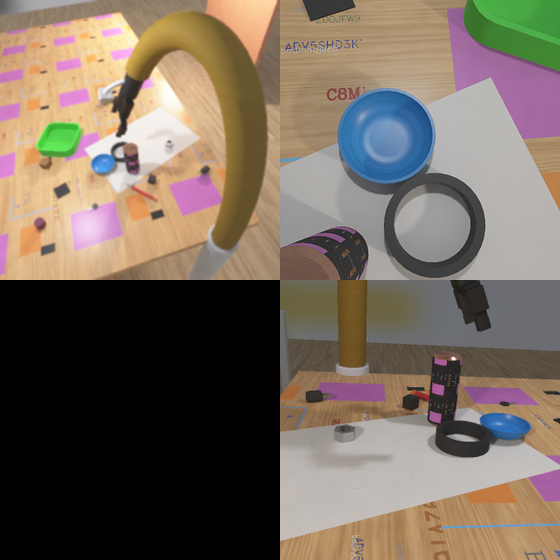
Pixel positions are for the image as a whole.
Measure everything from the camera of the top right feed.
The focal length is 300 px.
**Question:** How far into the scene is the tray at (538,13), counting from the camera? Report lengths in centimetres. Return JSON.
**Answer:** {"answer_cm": 34.8}

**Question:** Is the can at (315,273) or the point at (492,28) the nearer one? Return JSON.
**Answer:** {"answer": "can at (315,273)"}

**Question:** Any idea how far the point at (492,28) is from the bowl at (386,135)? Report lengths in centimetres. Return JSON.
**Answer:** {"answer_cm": 15.2}

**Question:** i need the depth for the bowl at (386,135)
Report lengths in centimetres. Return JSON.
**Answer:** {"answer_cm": 31.0}

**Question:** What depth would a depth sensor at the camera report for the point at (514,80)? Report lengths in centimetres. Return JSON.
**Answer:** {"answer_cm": 33.4}

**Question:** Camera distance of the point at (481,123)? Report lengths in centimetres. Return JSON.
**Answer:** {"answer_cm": 32.2}

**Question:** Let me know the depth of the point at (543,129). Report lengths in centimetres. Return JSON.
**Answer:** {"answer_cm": 32.5}

